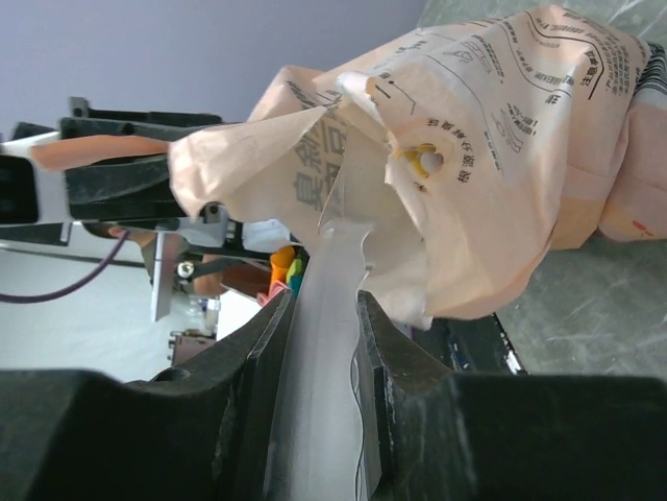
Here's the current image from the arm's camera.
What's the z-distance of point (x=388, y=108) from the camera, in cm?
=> 18.3
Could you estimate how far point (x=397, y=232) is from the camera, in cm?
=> 18.3
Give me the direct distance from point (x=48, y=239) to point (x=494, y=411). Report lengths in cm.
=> 99.4
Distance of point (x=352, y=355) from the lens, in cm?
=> 12.3
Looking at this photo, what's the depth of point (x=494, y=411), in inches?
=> 1.2
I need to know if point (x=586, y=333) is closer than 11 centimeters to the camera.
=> no
